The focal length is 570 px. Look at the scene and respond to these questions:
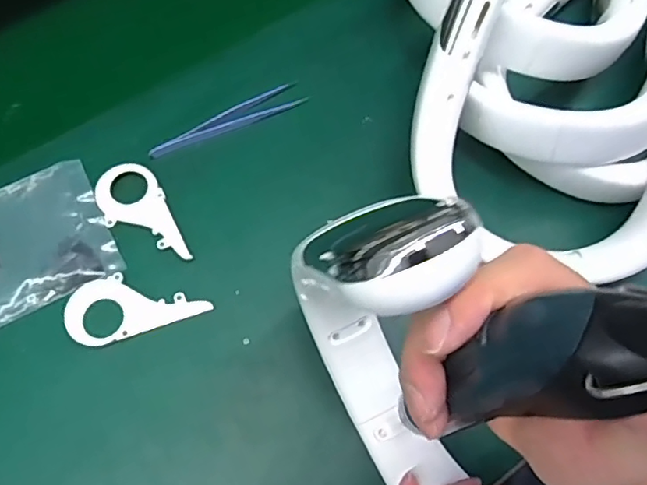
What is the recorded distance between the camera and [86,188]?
421 mm

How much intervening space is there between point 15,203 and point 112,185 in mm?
71

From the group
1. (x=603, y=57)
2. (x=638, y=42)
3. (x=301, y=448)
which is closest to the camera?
(x=301, y=448)

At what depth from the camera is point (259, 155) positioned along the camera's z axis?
17.47 inches

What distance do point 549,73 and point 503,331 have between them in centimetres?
29.5

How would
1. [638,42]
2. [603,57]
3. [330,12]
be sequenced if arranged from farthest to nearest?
[330,12]
[638,42]
[603,57]

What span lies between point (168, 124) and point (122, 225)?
0.102 meters

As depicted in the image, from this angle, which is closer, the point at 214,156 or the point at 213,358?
the point at 213,358

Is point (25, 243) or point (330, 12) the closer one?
point (25, 243)

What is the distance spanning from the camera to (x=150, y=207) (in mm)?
417

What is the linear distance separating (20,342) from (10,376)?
2.2 centimetres

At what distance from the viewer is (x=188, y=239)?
0.406m

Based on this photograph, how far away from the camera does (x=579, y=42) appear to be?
0.392 m

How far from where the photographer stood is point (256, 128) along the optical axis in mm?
454

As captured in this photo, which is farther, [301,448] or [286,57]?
[286,57]

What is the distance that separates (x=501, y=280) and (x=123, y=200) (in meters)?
0.315

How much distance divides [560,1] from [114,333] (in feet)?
1.420

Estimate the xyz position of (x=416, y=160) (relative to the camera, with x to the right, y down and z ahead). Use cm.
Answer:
(6.1, -5.4, 37.2)

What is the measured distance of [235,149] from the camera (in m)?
0.444

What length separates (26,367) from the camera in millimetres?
370

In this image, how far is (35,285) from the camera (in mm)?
390

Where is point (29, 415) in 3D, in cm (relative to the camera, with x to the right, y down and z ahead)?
(-18.8, 11.1, 36.1)

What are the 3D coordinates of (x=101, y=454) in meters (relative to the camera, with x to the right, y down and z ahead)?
(-0.139, 0.132, 0.353)
